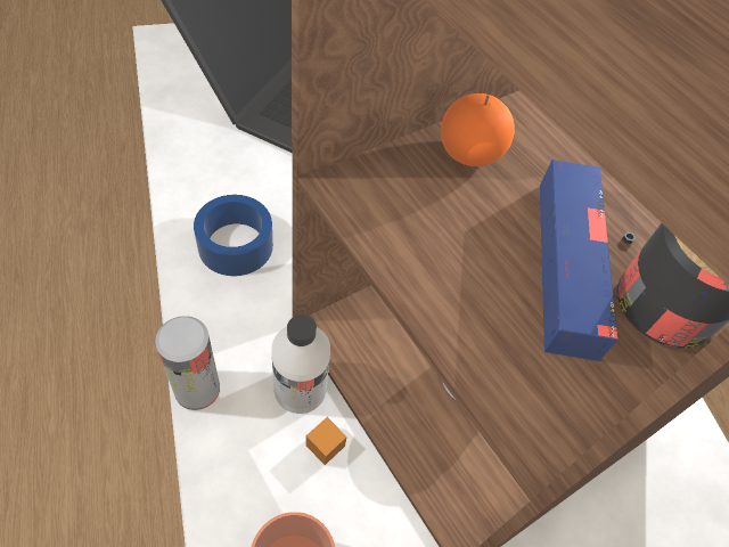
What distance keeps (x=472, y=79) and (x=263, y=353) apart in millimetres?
408

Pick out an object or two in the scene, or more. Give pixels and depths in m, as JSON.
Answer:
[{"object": "box", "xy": [575, 263], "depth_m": 0.522}, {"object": "bottle", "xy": [301, 365], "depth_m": 0.667}, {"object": "can", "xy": [188, 361], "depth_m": 0.646}, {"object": "cube", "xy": [326, 440], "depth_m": 0.710}]

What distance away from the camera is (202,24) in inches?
36.72

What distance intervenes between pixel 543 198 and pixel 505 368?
0.18m

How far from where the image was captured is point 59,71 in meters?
2.00

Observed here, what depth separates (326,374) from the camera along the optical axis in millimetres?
713

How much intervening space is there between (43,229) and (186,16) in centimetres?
98.4

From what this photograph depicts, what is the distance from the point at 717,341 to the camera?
0.842 feet

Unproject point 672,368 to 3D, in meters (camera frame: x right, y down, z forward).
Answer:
(0.249, 0.077, 0.518)

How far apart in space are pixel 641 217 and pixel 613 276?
0.08 m

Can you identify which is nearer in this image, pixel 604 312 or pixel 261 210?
pixel 604 312

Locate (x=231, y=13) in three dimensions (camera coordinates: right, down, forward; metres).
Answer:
(-0.202, -0.396, 0.976)

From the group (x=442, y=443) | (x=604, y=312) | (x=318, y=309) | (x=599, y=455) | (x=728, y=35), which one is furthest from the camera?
(x=318, y=309)

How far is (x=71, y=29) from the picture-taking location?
212.2 cm

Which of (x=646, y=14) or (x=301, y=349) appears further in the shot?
(x=301, y=349)

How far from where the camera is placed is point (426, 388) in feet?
2.56

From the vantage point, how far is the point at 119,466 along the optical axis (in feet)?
4.42

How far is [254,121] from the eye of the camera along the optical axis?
3.313ft
